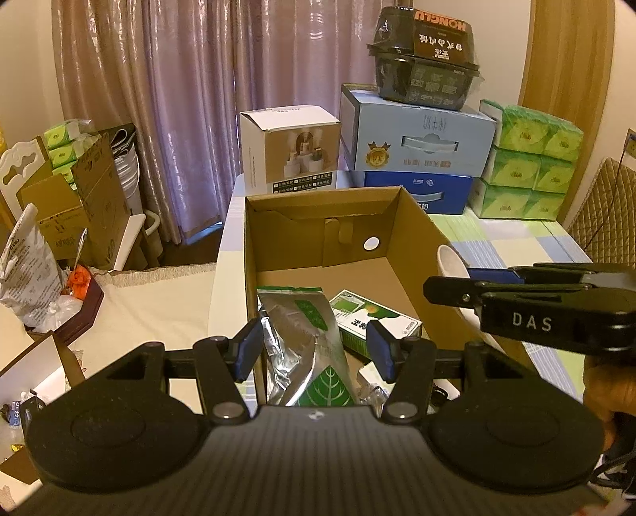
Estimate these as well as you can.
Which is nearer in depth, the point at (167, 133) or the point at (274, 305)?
point at (274, 305)

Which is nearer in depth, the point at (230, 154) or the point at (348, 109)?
point at (348, 109)

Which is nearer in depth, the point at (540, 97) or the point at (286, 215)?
point at (286, 215)

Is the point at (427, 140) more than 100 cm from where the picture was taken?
no

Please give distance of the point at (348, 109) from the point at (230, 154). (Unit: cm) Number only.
106.2

